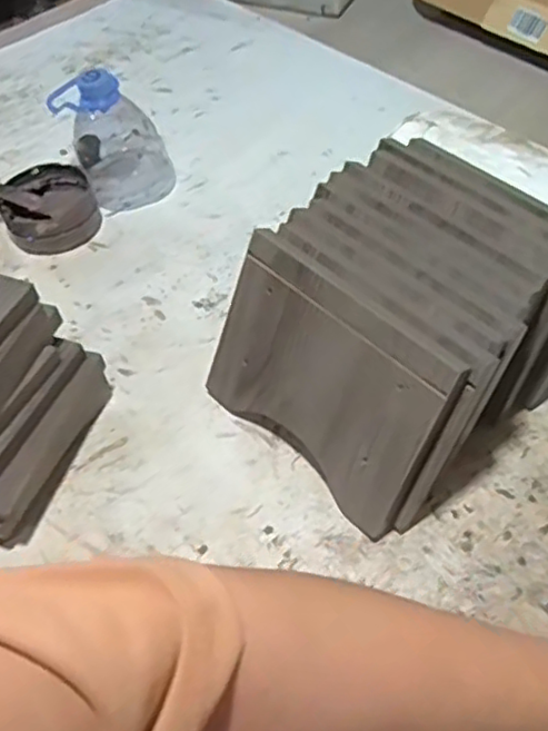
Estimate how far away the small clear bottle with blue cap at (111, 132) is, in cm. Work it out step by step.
Edge pixels: (78, 74), (148, 205)
Physical size ≈ 15.3 cm
Apparent size = √((148 − 78)² + (205 − 74)²) = 149 px
Focal length ≈ 690 px
Depth = focal length × physical size ÷ apparent size = 690 × 15.3 ÷ 149 = 70.9 cm
